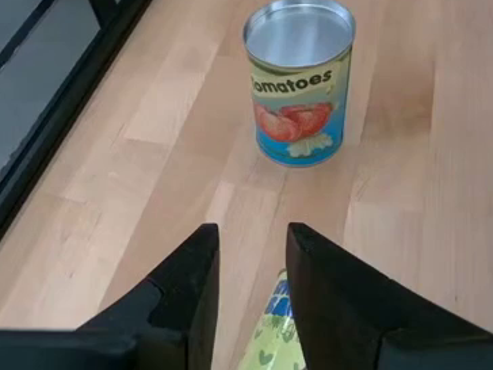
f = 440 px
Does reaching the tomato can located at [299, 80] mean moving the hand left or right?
right
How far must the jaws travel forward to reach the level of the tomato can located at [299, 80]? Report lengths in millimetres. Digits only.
163
